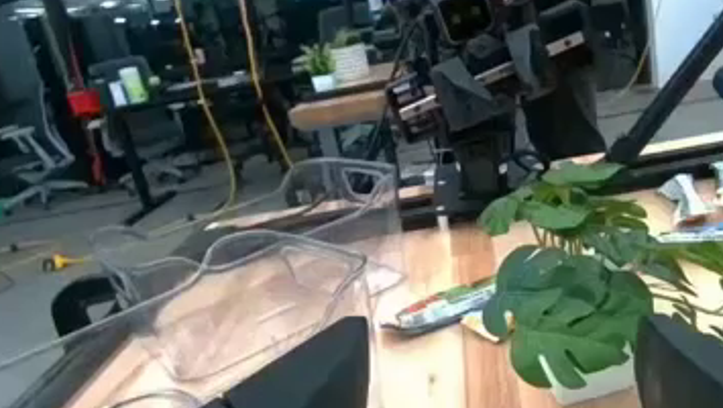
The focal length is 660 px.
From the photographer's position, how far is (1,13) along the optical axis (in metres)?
4.78

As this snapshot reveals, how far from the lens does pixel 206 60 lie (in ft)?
14.65

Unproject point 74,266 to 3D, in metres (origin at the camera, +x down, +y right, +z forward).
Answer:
(0.368, -1.651, 4.058)

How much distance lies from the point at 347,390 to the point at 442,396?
1.187ft

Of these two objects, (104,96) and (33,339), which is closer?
(33,339)

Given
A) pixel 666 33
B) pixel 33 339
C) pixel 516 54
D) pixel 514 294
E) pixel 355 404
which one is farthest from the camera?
pixel 666 33

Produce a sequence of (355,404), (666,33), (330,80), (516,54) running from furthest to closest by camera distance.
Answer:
(666,33)
(330,80)
(516,54)
(355,404)

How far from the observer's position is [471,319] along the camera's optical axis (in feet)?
1.67

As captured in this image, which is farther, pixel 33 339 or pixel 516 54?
pixel 33 339

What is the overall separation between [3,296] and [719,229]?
13.279 feet

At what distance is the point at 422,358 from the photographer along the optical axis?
484mm

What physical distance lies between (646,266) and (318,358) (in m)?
0.31

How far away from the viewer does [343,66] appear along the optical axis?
2216 mm

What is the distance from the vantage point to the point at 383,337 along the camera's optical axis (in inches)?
20.88

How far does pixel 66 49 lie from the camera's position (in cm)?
472.7

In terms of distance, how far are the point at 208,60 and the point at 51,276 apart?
162.0 cm

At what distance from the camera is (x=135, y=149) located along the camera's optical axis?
482.6cm

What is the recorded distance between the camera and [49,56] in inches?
188.32

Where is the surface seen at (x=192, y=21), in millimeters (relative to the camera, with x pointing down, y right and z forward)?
(-1166, -1064, 4457)

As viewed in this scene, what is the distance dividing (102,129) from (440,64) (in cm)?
465.1

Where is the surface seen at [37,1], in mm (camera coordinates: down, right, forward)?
(-1325, -2102, 4681)

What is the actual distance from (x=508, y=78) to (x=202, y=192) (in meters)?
4.46

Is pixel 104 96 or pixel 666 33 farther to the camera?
pixel 104 96
